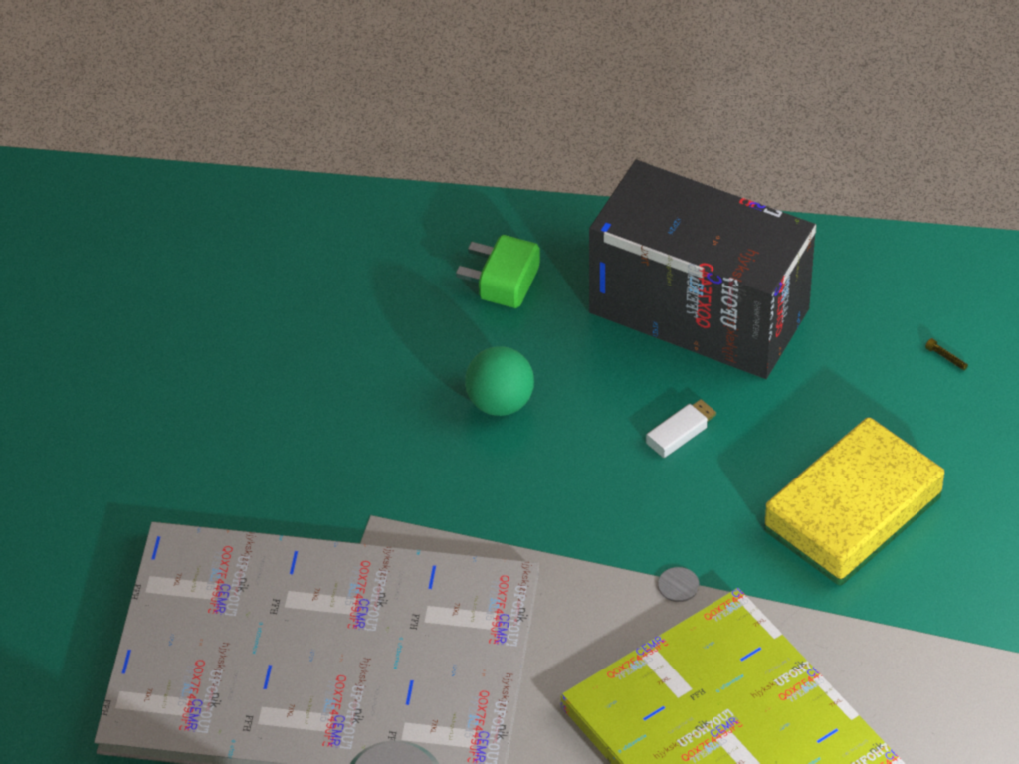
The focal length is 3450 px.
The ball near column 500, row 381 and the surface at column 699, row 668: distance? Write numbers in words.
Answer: Twenty-three centimetres
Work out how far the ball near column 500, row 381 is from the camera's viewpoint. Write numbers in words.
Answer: Two hundred eleven centimetres
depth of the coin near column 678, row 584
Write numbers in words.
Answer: Two hundred five centimetres
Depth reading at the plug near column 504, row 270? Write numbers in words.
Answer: Two hundred nineteen centimetres
